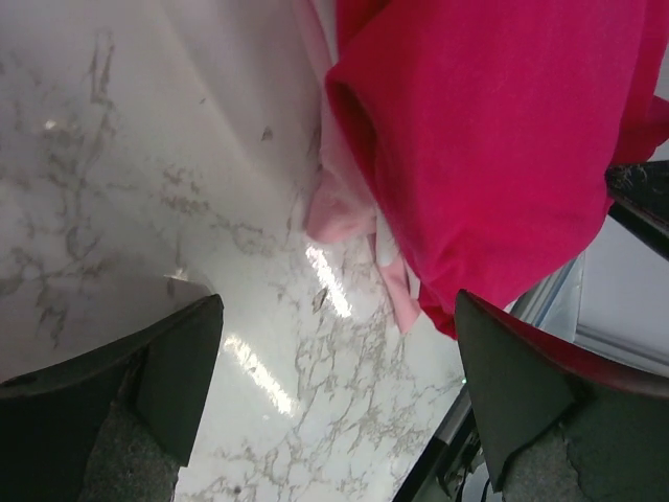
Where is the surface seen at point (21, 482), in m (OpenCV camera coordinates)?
(-0.047, 0.034, 0.060)

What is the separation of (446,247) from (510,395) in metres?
0.086

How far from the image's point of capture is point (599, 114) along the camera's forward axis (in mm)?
196

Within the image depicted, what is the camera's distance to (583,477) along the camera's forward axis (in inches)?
2.81

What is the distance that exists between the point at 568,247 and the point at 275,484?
20.7 centimetres

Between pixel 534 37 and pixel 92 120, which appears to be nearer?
pixel 92 120

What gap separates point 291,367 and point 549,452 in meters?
0.131

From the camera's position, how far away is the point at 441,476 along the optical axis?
385 mm

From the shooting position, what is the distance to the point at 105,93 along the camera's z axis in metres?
0.109

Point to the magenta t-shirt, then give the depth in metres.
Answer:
(492, 136), 0.155 metres

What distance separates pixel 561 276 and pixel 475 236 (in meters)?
0.420

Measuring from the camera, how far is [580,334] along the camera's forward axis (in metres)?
0.725

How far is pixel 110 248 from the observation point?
12.1cm

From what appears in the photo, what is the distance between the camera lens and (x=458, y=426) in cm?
39.3

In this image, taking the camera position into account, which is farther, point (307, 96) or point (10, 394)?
point (307, 96)

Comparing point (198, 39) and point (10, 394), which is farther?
point (198, 39)

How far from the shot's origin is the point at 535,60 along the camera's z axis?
153 millimetres

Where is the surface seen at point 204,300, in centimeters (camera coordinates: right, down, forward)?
(-4.5, 1.6, 13.6)
